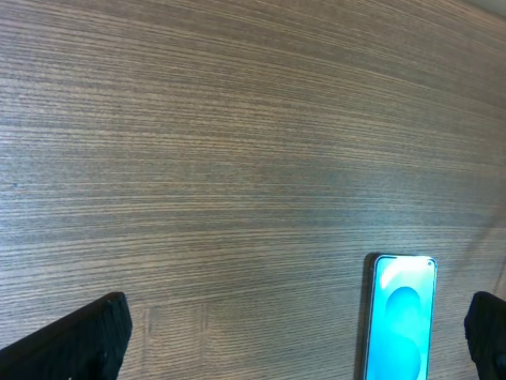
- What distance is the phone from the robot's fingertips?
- 239 millimetres.
